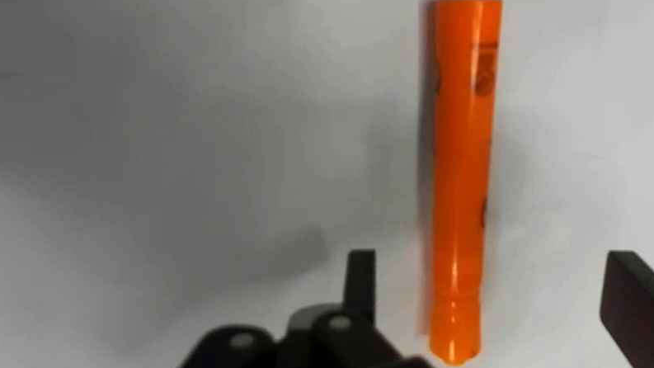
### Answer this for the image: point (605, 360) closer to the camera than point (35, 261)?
no

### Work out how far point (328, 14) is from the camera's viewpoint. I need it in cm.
17.1 cm

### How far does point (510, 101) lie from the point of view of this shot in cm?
19.1 cm

